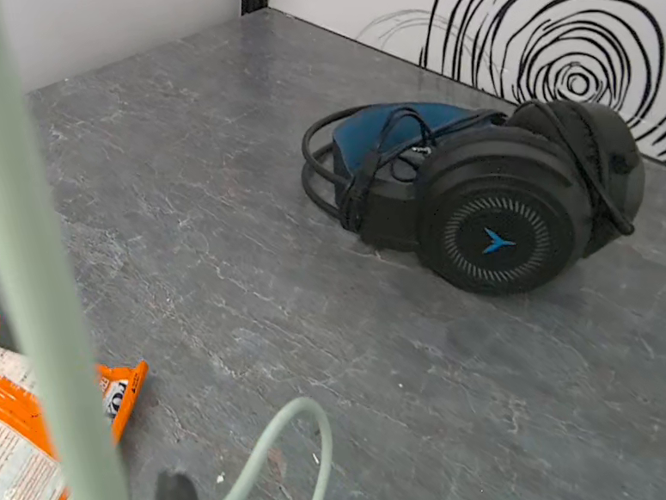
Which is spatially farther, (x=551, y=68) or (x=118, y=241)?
(x=551, y=68)

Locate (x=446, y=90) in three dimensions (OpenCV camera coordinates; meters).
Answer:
(0.110, -0.158, 0.659)

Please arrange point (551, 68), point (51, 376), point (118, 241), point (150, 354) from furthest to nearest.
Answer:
1. point (551, 68)
2. point (118, 241)
3. point (150, 354)
4. point (51, 376)

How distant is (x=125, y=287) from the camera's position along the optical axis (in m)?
0.401

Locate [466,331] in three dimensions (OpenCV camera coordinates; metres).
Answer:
(0.076, 0.046, 0.423)

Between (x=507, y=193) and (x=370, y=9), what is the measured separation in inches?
17.94

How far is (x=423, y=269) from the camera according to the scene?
460 millimetres

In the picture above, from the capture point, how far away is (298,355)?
1.267 ft

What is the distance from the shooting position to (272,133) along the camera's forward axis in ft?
1.880

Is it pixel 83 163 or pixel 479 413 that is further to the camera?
pixel 83 163

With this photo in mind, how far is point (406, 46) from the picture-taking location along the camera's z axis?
75.5 centimetres

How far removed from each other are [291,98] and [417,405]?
1.152 ft

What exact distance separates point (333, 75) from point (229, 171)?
217 mm

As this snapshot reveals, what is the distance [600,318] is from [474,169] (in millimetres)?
128

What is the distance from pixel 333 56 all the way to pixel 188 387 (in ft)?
1.532

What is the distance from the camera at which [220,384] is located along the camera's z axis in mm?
360

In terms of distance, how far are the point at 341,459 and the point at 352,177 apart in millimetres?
177

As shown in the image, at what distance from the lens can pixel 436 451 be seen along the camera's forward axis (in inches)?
14.13

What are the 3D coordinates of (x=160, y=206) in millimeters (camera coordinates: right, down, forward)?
(-143, -33, 471)

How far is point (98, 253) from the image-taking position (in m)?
0.421

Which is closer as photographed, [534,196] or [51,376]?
[51,376]

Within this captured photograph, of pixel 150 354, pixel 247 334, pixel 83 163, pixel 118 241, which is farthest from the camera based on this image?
pixel 83 163

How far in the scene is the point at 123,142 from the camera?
53.2 centimetres
